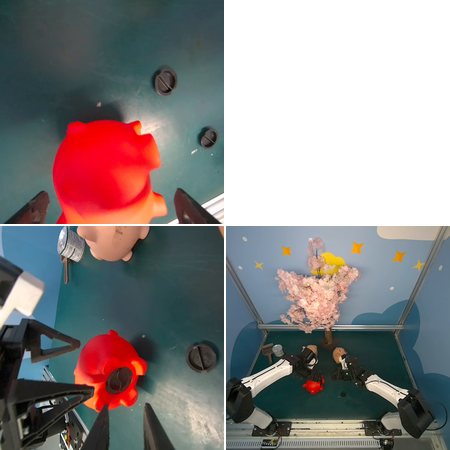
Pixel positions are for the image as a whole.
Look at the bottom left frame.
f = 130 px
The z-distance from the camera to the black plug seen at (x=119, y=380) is 19.0 cm.
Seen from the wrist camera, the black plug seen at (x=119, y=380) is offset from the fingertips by 0.6 cm to the left.
